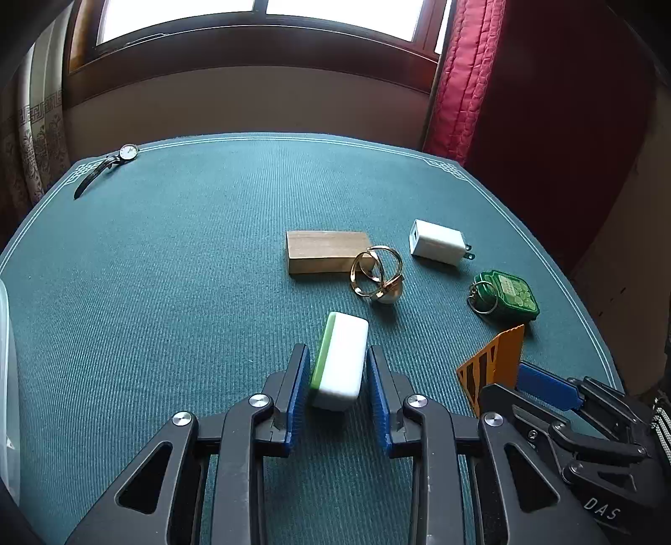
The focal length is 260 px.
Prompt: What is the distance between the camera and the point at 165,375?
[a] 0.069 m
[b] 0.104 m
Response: b

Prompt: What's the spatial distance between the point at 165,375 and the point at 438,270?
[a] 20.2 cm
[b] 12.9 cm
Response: a

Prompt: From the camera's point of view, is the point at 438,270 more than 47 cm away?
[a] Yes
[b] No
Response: b

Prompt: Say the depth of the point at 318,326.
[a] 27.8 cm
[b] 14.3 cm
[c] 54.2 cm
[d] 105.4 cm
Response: b

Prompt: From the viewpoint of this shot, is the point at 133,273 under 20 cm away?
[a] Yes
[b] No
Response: a

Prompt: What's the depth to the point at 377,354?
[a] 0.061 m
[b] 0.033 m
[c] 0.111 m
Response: c

